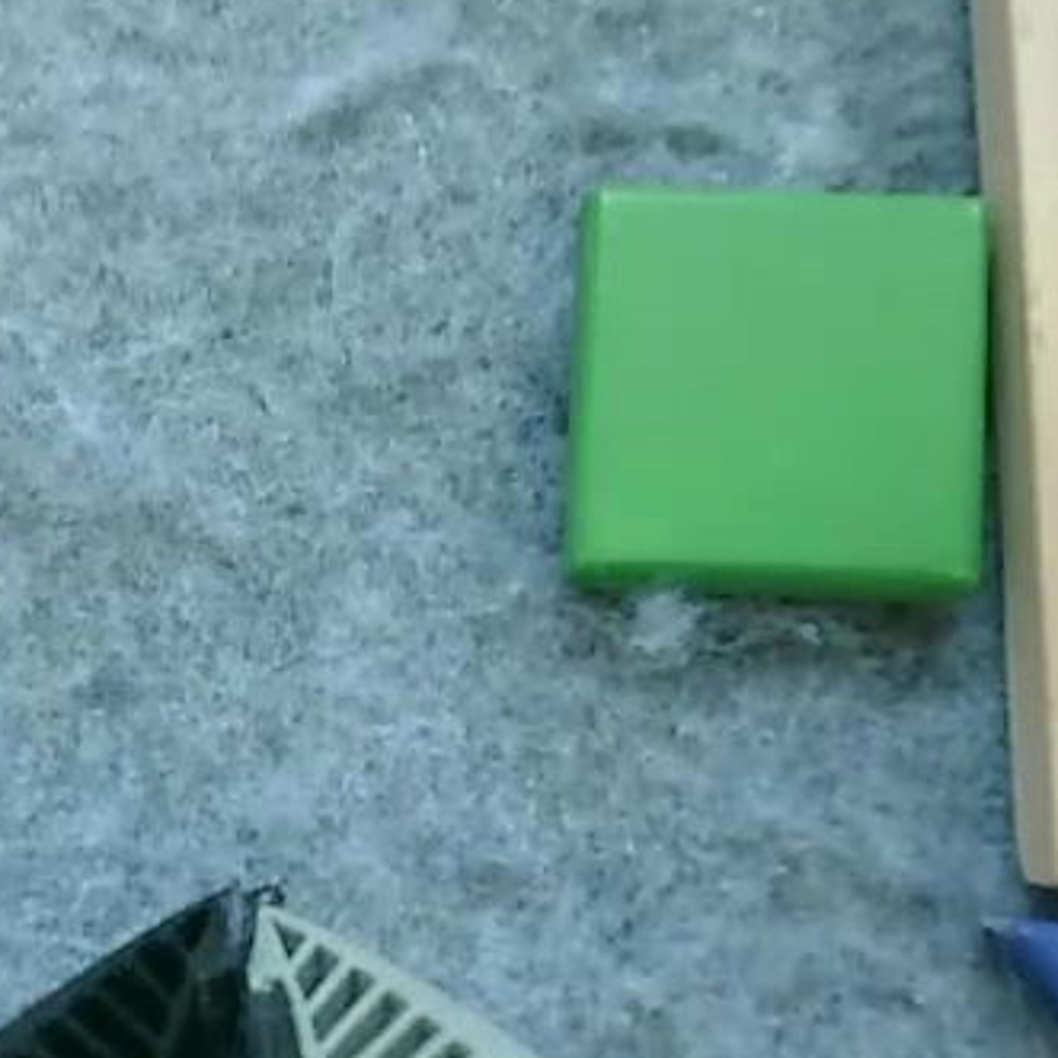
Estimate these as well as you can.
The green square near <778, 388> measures 3.5 cm across.
